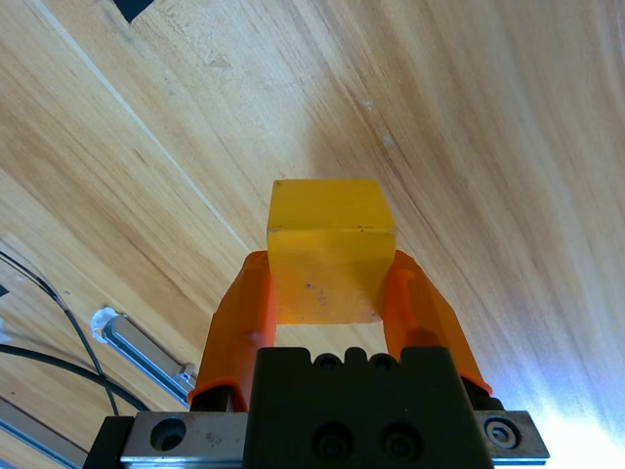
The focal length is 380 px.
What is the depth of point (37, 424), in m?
0.361
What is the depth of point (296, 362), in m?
0.079
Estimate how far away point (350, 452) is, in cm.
6.4
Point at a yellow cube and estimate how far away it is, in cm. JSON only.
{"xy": [330, 229], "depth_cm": 11.9}
